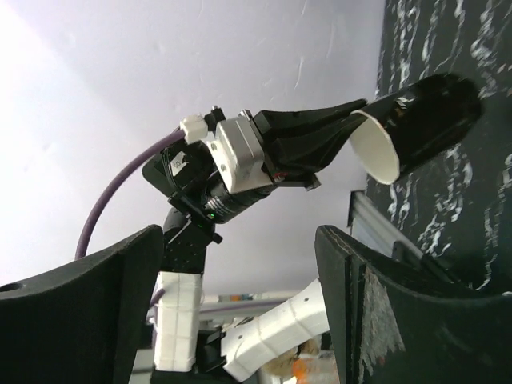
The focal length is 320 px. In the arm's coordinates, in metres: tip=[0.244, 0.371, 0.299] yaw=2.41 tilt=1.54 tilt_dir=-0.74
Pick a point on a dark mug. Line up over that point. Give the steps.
Dark mug: at (414, 123)
Spot straight below the gripper: right of the image
Error right in the image ≈ -0.141 m
Error up in the image ≈ -0.046 m
Image right, in the arm's axes = (cos(yaw), sin(yaw)) = (cos(2.41), sin(2.41)) = (-0.744, 0.668)
Image up, in the arm's axes = (-sin(yaw), cos(yaw)) = (-0.668, -0.744)
Move = error right * image right + error up * image up = -0.141 * (-0.744, 0.668) + (-0.046) * (-0.668, -0.744) = (0.136, -0.060) m
Goal = tip + move = (0.244, 0.371) + (0.136, -0.060) = (0.380, 0.311) m
Distance to move = sqrt(0.136^2 + (-0.060)^2) = 0.149 m
Already lined up (within 0.02 m)? 0.149 >= 0.02, so no
